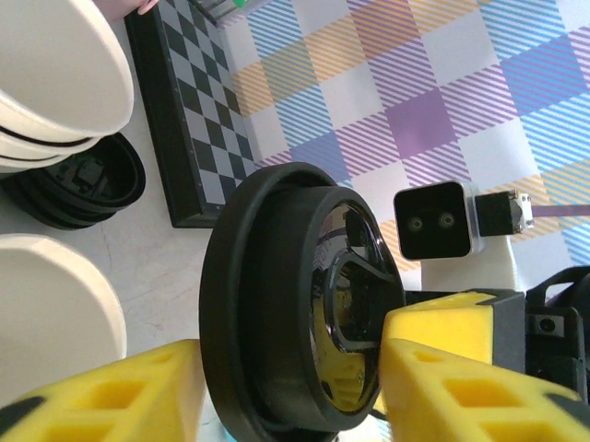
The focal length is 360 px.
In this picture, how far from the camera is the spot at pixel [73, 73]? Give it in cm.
I'd estimate 16.3 cm.
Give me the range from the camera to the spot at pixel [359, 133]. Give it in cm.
Looks like 61.0 cm.
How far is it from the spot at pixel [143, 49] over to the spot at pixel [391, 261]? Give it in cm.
42.8 cm or so.
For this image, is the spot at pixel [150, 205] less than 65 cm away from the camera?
yes
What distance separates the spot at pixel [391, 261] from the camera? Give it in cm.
Approximately 13.2 cm.
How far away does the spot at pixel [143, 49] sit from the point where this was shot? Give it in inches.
About 16.9 in from the camera.
